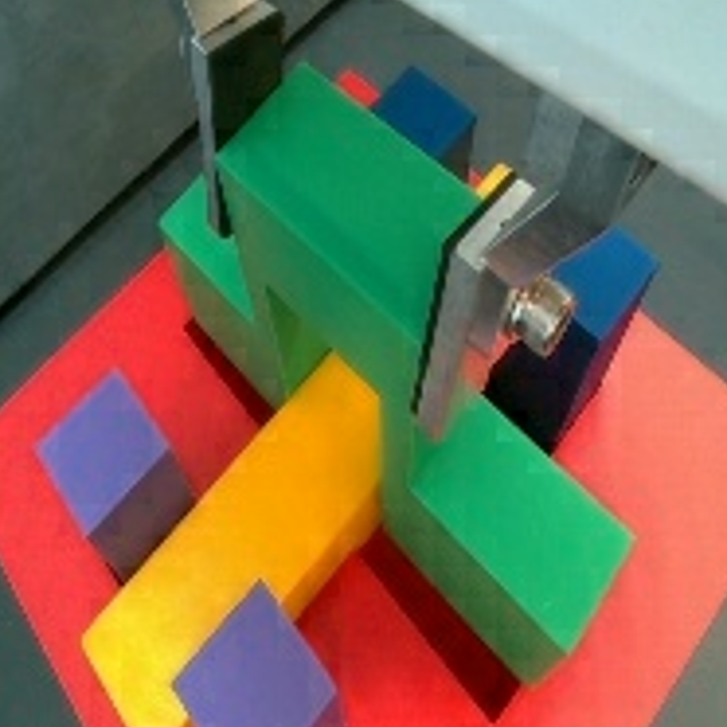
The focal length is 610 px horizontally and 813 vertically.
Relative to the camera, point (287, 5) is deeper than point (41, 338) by 8.0 cm.
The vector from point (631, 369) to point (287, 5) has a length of 27.7 cm.
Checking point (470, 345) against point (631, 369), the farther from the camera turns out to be point (631, 369).
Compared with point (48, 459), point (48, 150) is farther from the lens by 15.8 cm.
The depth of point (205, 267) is 22.2 cm.
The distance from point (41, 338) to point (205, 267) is 15.3 cm.
